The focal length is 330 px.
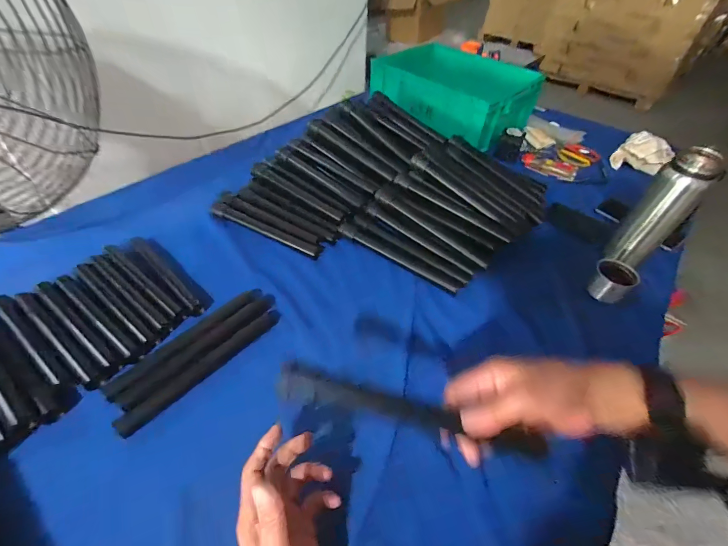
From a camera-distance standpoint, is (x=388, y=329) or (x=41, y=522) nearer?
(x=41, y=522)

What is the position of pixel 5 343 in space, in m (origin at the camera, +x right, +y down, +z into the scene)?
(-0.496, 0.098, 0.462)

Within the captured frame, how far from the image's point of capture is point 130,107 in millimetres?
881

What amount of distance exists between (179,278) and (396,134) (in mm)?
547

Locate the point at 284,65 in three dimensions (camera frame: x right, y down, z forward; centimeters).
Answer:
(-27.1, -70.5, 113.4)

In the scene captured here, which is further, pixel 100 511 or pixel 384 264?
pixel 384 264

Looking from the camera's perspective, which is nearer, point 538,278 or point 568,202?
point 538,278

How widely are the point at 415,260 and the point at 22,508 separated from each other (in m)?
0.585

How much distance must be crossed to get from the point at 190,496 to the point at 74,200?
0.767 m

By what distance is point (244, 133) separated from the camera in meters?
1.204

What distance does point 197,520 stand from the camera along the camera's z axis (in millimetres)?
381

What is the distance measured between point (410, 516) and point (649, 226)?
60.7 cm

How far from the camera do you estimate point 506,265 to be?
0.601 m

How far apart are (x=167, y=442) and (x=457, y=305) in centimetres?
45.4

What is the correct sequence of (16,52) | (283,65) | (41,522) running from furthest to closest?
(283,65)
(16,52)
(41,522)

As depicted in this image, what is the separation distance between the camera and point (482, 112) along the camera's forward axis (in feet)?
2.702

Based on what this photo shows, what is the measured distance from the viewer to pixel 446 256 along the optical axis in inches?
24.11

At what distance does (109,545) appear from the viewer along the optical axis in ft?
1.108

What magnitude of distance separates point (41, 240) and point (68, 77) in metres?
0.337

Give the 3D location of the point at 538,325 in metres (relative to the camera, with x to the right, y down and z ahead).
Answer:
(0.289, 0.087, 0.555)

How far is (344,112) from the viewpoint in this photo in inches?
31.25

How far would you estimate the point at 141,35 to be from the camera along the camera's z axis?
86.1 cm

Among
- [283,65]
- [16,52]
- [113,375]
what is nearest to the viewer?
[113,375]
